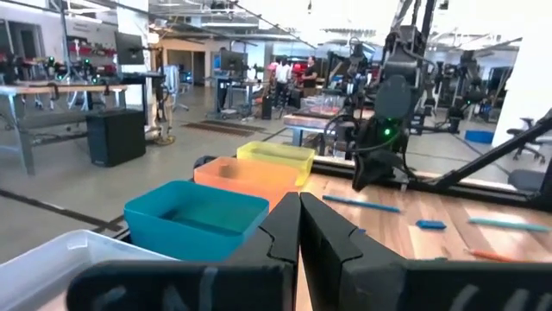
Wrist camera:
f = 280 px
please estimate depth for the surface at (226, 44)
The distance from the camera to the surface at (226, 44) is 5.28 meters.

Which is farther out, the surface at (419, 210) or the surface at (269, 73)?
Of the surface at (419, 210) and the surface at (269, 73), the camera is farther from the surface at (269, 73).

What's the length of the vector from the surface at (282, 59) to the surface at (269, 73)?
Between the surface at (282, 59) and the surface at (269, 73), the distance is 0.35 meters.

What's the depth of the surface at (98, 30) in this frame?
In this image, the depth of the surface at (98, 30) is roughly 4.53 meters.

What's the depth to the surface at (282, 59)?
The photo places the surface at (282, 59) at a depth of 5.14 meters.

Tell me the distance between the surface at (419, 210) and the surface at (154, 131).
The 3D distance between the surface at (419, 210) and the surface at (154, 131) comes to 4.26 meters.

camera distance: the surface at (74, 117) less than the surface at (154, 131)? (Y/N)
Y

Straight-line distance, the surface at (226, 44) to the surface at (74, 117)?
distance from the surface at (226, 44) to the surface at (74, 117) is roughly 2.94 meters

